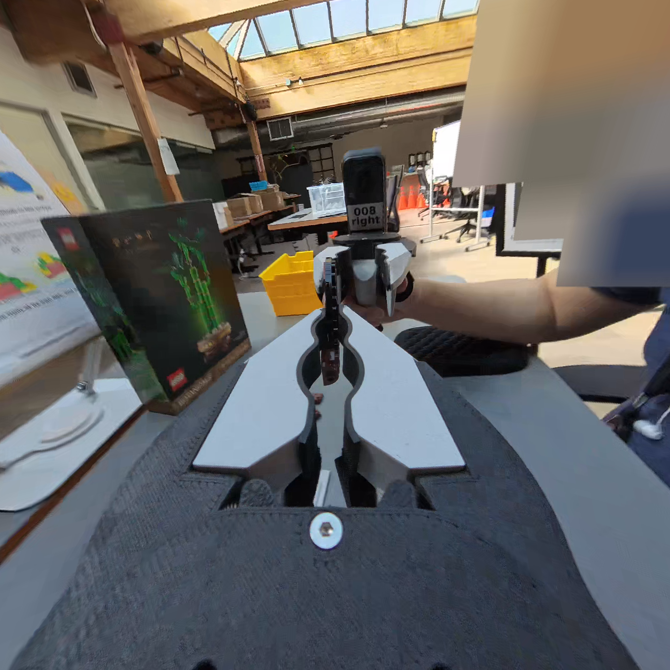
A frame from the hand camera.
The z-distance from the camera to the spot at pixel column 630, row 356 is 148.9 cm.
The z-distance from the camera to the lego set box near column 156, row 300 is 35.3 cm.
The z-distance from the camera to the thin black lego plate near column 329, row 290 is 13.5 cm.
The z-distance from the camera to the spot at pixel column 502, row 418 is 31.8 cm.
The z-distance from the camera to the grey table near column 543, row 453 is 27.5 cm.
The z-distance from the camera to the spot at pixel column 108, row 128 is 472.8 cm.
